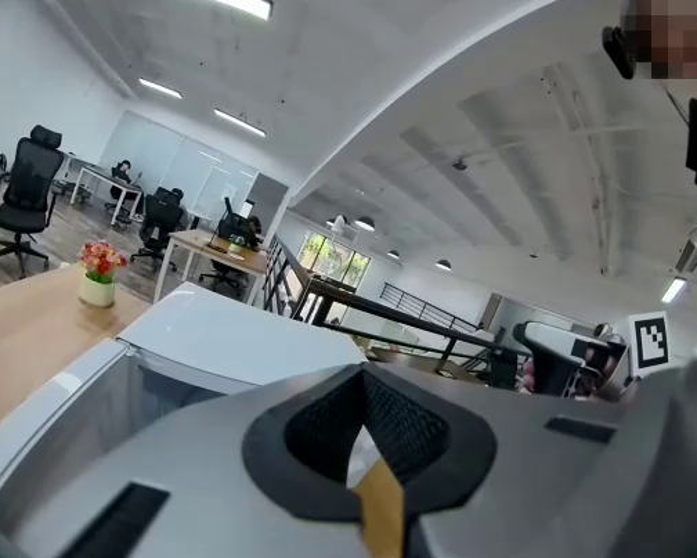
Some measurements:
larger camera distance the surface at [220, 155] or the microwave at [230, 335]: surface at [220, 155]
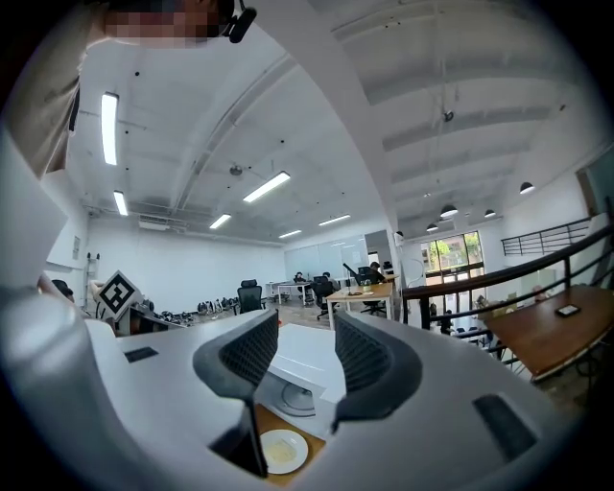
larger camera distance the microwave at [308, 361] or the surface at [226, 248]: surface at [226, 248]
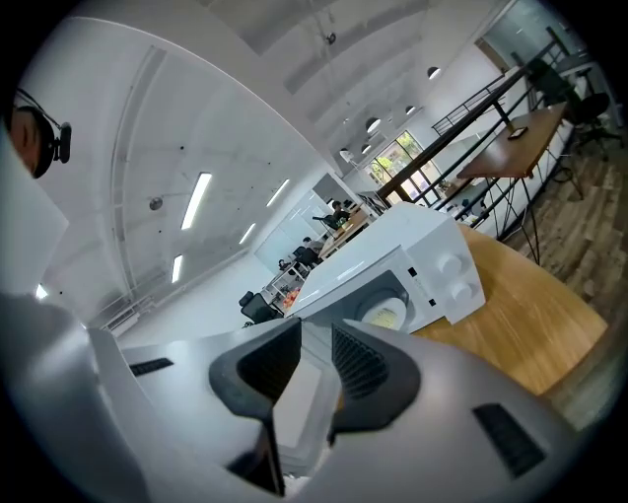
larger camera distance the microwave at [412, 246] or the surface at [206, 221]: surface at [206, 221]
